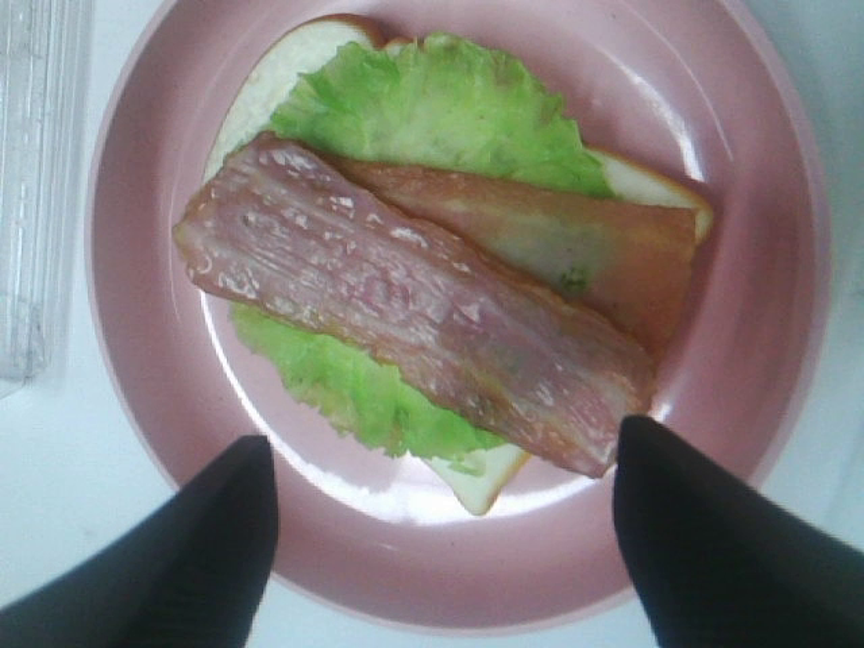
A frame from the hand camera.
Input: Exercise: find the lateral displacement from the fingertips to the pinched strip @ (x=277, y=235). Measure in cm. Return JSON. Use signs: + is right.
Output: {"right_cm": -4.2}
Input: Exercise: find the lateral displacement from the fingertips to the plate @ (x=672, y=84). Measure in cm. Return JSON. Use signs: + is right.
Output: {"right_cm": 6.3}
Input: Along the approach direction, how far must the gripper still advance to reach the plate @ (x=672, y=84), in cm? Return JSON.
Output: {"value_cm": 8.1}
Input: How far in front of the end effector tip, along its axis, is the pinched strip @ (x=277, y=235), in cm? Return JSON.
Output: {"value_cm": 8.3}
